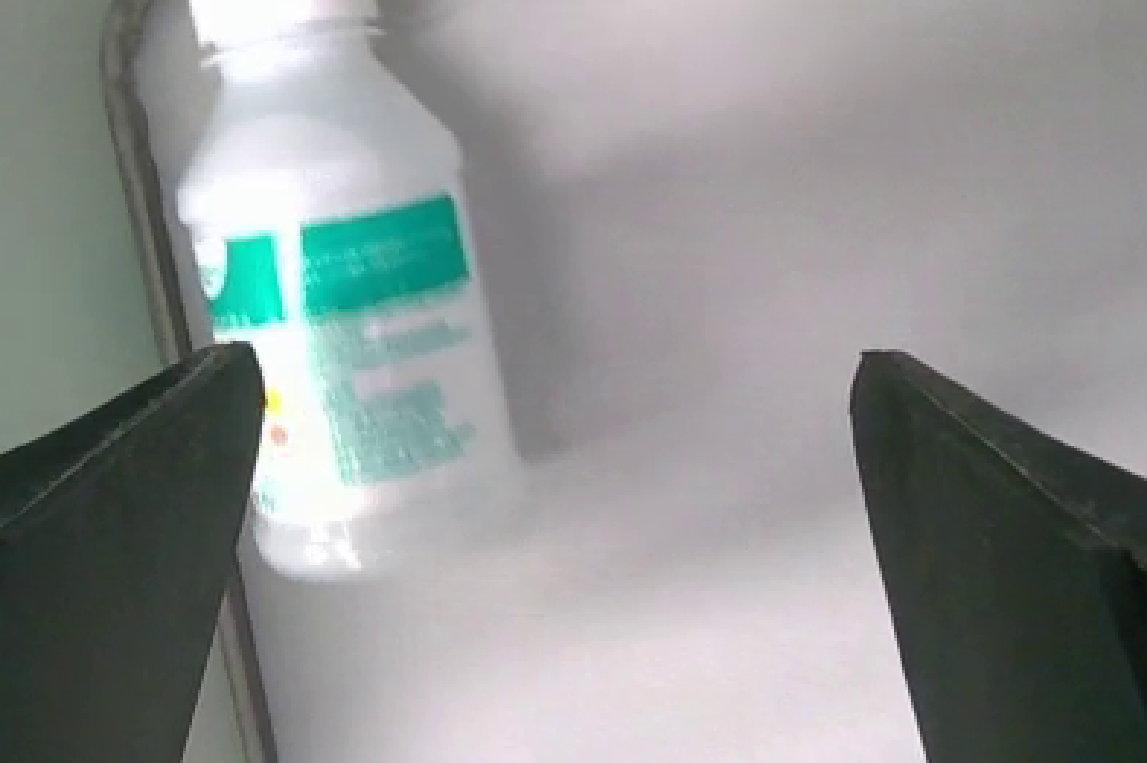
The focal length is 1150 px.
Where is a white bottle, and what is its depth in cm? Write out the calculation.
Pixel: (342, 278)
Edges: (202, 274), (463, 213)
Size in pixels = √((463 − 202)² + (274 − 213)²) = 268 px
True size ≈ 4.1 cm
Distance = focal length × true size / size in pixels = 1150 × 4.1 / 268 = 17.6 cm
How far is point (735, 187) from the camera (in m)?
0.201
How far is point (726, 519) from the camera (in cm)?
21.2
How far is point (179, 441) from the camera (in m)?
0.122
